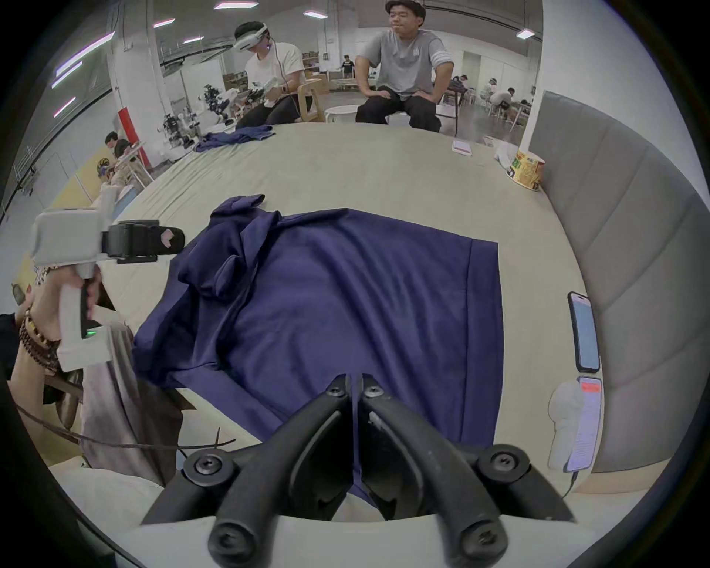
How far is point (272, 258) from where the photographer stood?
1.096 feet

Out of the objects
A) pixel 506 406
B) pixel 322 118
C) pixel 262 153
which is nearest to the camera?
pixel 506 406

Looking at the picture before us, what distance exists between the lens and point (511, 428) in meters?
0.178

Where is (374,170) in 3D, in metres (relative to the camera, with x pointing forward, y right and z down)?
(0.499, 0.051, -0.300)

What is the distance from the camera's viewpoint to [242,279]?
30.0cm

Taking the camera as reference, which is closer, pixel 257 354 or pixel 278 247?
pixel 257 354

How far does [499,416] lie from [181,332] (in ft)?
1.532

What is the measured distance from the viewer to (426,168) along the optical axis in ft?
1.669

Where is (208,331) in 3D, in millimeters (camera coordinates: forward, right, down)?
(253, -214, 69)

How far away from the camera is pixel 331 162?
535 millimetres

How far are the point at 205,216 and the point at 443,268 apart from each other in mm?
563

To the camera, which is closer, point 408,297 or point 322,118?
point 408,297

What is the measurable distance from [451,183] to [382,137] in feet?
1.268

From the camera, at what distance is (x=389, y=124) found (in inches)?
43.76

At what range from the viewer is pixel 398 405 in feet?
0.243

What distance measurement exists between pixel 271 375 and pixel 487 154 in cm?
98.0

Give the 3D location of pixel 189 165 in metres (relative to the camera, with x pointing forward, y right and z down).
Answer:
(0.737, -0.848, -0.609)

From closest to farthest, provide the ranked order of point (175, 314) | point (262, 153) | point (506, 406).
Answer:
point (506, 406) < point (175, 314) < point (262, 153)

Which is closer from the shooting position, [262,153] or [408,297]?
[408,297]

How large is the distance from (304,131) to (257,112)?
2.281ft

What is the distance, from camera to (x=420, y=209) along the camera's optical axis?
1.317 feet

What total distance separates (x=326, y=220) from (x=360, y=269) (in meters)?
0.123

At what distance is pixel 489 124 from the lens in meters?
3.068
